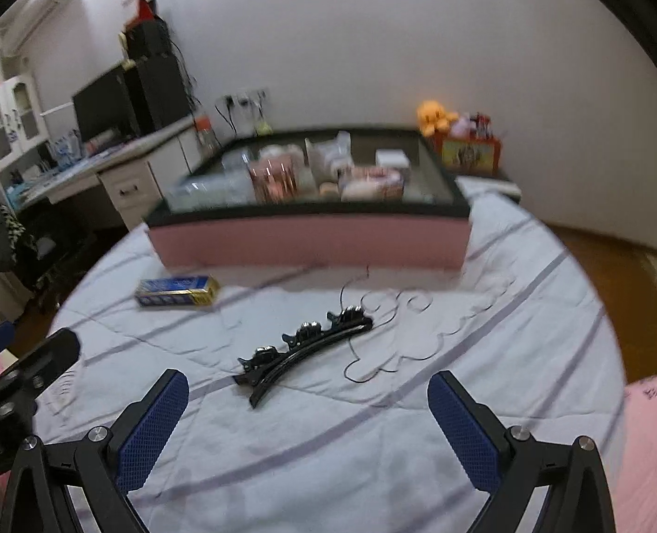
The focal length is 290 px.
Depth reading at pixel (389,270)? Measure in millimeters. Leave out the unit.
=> 215
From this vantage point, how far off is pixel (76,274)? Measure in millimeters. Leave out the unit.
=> 1329
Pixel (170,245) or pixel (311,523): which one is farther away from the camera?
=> pixel (170,245)
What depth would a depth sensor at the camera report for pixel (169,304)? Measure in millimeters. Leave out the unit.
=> 204
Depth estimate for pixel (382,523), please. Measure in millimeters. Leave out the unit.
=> 88
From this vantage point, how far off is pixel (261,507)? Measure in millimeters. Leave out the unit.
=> 96
